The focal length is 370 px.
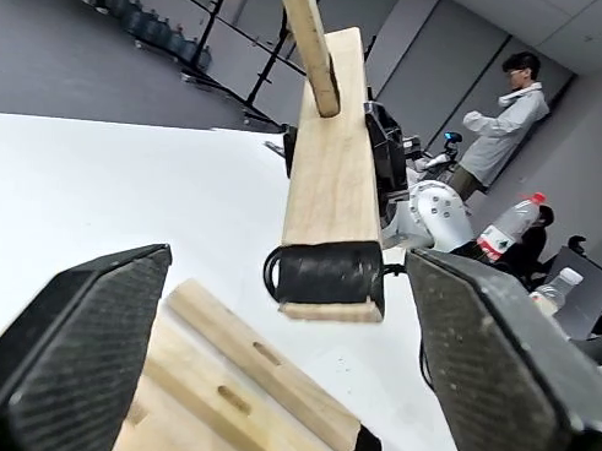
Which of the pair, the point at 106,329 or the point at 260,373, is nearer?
the point at 106,329

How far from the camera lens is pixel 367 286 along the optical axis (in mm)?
140

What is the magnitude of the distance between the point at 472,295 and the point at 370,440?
1.078ft

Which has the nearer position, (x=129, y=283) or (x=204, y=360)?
(x=129, y=283)

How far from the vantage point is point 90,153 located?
1.712 feet

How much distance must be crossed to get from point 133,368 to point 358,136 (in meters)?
0.155

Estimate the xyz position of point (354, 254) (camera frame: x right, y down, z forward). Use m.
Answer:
(0.022, 0.012, 0.148)

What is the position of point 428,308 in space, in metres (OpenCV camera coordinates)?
(0.030, 0.019, 0.086)

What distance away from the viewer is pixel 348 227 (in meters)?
0.157

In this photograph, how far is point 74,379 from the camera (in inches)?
2.31

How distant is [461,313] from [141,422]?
0.229 meters

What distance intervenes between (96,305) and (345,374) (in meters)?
0.399

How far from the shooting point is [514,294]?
2.56 inches

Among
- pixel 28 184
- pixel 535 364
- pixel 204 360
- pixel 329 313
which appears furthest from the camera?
pixel 28 184

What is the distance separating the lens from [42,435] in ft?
0.167

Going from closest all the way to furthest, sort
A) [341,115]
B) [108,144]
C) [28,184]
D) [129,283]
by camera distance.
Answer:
[129,283], [341,115], [28,184], [108,144]

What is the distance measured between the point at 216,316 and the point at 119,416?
28.6 centimetres

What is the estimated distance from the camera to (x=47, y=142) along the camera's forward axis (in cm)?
48.3

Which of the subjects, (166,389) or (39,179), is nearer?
(166,389)

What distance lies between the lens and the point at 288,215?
17.0 centimetres

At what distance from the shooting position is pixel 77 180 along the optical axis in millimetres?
452

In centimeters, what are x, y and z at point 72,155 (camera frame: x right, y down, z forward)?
(-30.3, -9.3, 49.5)

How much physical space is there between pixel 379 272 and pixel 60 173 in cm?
44.5
